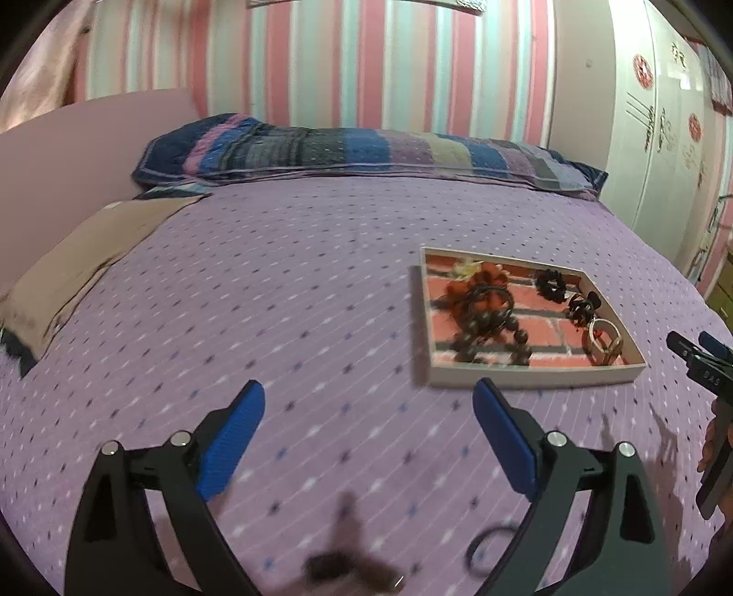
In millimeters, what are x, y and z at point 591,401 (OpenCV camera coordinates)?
(266, 119, 239)

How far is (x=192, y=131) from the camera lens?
3.203ft

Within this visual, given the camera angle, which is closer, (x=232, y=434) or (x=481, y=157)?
(x=232, y=434)

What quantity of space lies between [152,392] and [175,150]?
1176 mm

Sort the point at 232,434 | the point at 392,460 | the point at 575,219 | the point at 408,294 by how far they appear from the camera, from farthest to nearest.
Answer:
the point at 575,219
the point at 408,294
the point at 392,460
the point at 232,434

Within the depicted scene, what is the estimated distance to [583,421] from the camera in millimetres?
220

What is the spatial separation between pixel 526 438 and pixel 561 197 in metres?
1.330

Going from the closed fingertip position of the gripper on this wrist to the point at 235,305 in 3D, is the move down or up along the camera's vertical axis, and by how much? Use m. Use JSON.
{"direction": "up", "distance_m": 0.028}

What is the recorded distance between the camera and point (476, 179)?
0.965 m

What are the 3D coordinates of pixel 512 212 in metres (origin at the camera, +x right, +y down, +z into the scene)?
(0.428, -0.257, 0.723)

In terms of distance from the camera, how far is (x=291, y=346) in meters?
0.312

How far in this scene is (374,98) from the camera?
1.295m

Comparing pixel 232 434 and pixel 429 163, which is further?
pixel 429 163

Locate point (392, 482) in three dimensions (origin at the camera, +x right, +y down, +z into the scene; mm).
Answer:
(21, 146, 192)

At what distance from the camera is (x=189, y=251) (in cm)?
49.2

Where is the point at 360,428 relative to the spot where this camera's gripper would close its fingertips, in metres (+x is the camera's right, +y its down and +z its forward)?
(-0.005, 0.079, 0.103)

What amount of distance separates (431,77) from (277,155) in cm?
104.9

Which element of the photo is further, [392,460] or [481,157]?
[481,157]

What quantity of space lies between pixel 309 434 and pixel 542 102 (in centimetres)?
208.0

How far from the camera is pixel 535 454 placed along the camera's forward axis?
0.062 metres

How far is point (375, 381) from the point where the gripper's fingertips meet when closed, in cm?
15.6

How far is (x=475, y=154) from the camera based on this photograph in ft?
3.152

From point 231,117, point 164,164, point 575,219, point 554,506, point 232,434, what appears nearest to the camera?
point 554,506

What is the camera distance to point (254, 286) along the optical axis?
407mm

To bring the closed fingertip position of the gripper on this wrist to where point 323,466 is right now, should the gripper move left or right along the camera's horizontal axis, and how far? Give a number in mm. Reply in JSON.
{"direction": "left", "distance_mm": 35}

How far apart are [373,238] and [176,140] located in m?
1.129

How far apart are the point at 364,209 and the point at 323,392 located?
0.506 m
